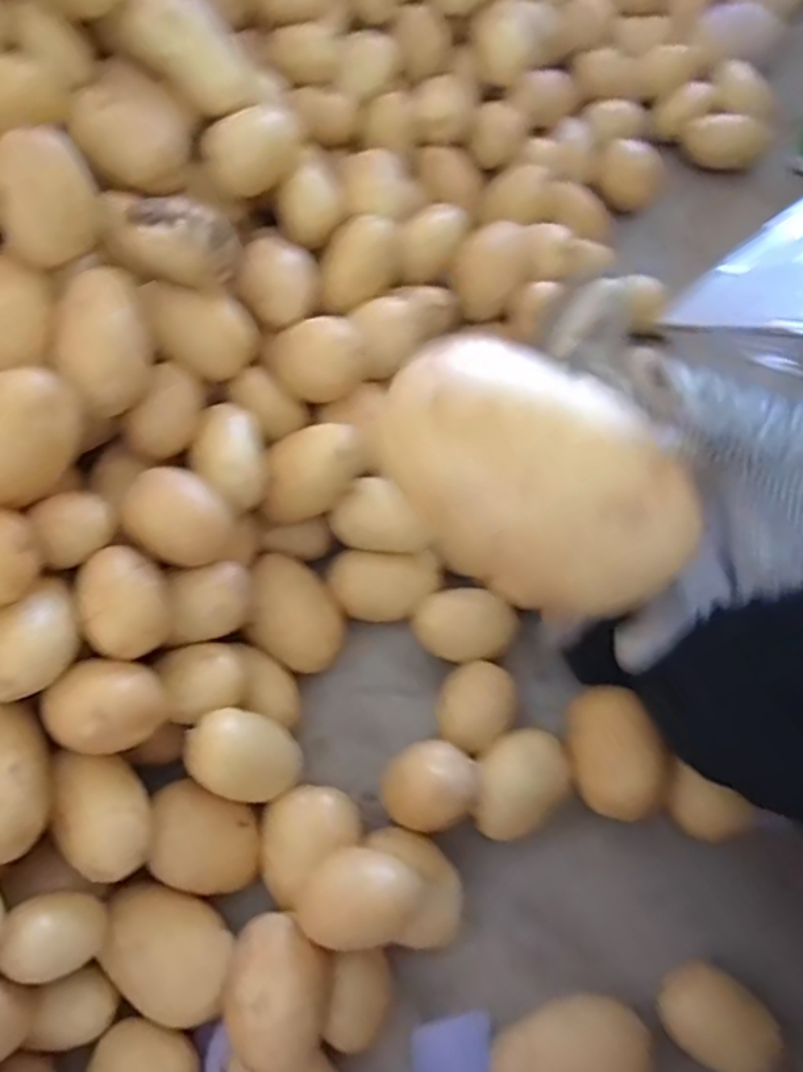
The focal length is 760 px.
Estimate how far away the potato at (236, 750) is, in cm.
59.9
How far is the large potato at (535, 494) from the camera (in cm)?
27.5
